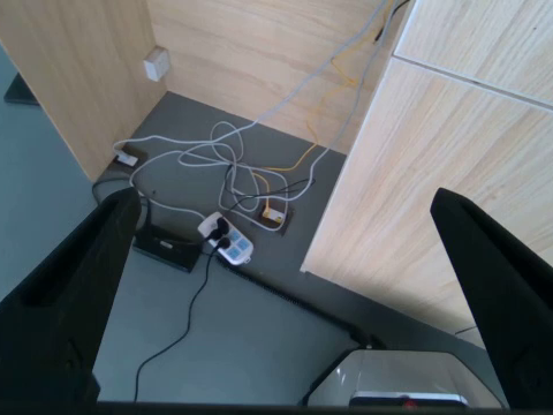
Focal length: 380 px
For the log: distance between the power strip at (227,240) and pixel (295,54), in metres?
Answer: About 0.512 m.
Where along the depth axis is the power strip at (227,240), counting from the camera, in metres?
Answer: About 1.034 m.
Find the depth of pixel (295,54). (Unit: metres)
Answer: About 0.989 m.
